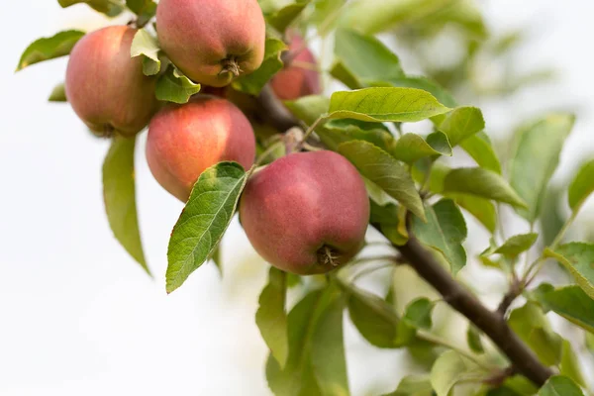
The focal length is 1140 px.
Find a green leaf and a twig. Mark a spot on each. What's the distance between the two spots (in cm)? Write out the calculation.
Green leaf: pixel (123, 197), depth ≈ 67.5 cm
Twig: pixel (445, 282), depth ≈ 65.2 cm
Offset in the image plane ≈ 19.4 cm
Depth offset = 67.5 - 65.2 = 2.3 cm
Total distance = √(offset in the image plane² + depth offset²) = √(19.4² + 2.3²) = 19.5 cm
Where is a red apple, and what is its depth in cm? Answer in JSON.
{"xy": [306, 212], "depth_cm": 57.2}
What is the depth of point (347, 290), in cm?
72.0
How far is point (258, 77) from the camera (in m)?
0.621
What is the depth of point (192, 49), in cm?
57.6
